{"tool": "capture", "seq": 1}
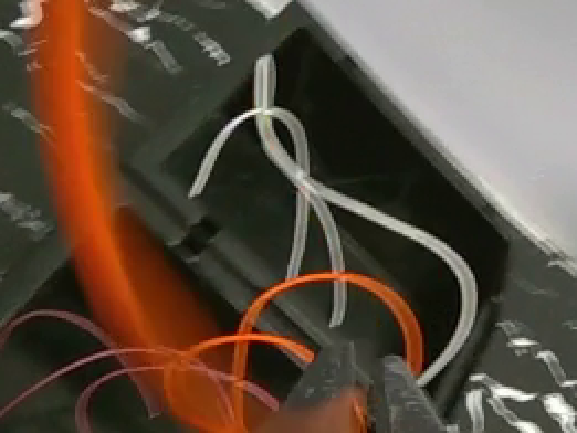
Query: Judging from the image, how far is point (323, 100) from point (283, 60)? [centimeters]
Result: I get 2.9 cm.
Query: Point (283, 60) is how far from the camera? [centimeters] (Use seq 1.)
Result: Roughly 36.3 cm.
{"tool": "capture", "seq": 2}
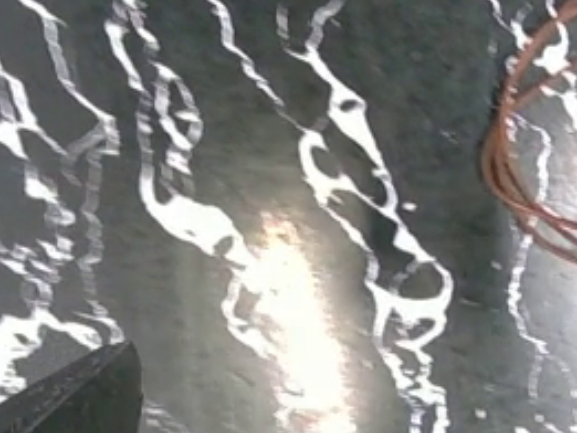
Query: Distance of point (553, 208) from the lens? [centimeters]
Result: 26.7 cm, roughly.
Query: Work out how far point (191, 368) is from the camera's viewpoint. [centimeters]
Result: Around 29.6 cm.
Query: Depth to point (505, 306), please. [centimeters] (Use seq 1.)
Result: The depth is 47.5 cm.
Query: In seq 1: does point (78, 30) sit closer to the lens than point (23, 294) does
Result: No.
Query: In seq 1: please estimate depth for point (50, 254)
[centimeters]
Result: Its depth is about 26.3 cm.
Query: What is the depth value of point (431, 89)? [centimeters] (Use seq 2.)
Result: Roughly 27.2 cm from the viewpoint.
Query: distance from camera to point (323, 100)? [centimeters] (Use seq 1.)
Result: Depth: 38.1 cm.
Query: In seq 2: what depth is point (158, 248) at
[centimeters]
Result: It's 29.5 cm away.
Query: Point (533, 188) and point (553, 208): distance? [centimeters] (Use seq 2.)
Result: I get 0.9 cm.
